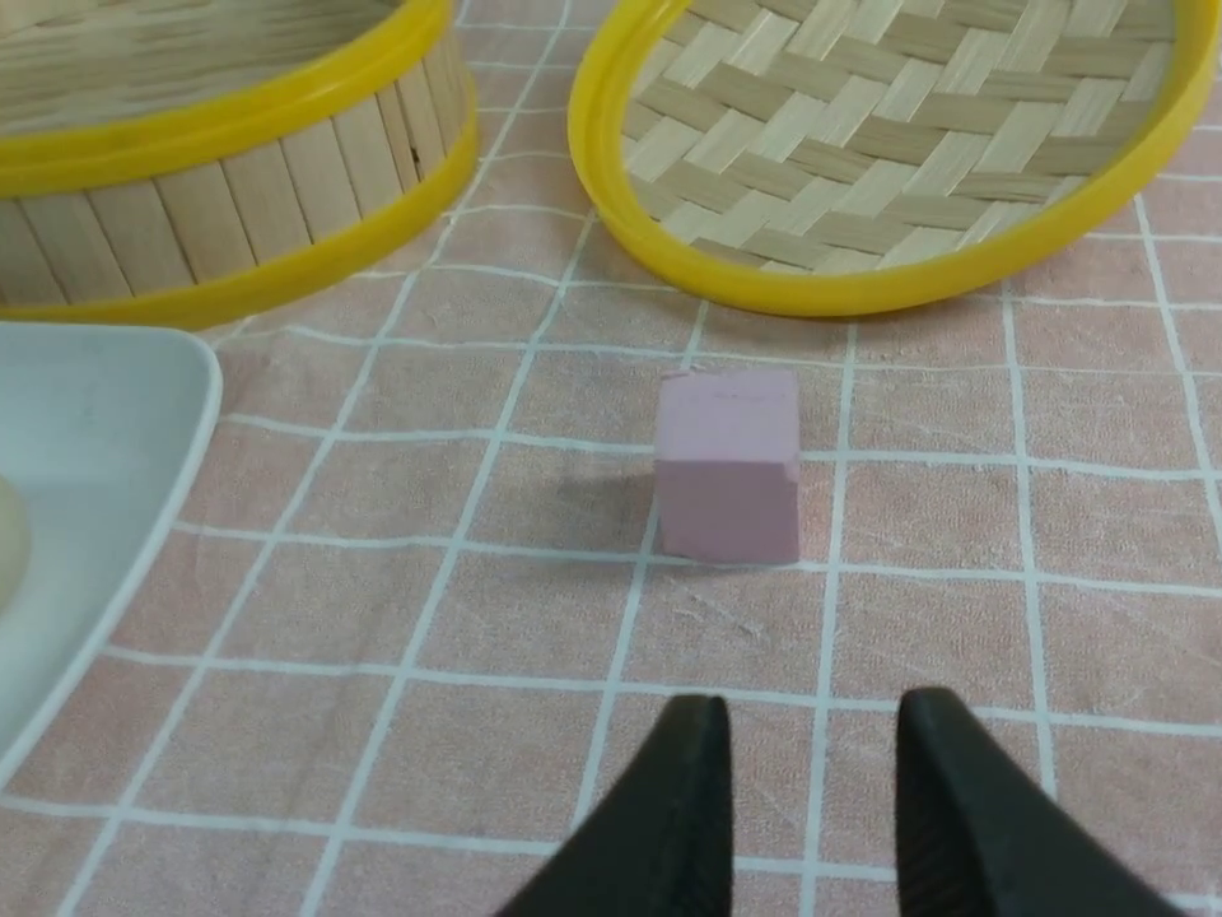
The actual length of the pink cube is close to 5 centimetres.
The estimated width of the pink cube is 3 centimetres.
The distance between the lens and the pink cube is 28 centimetres.
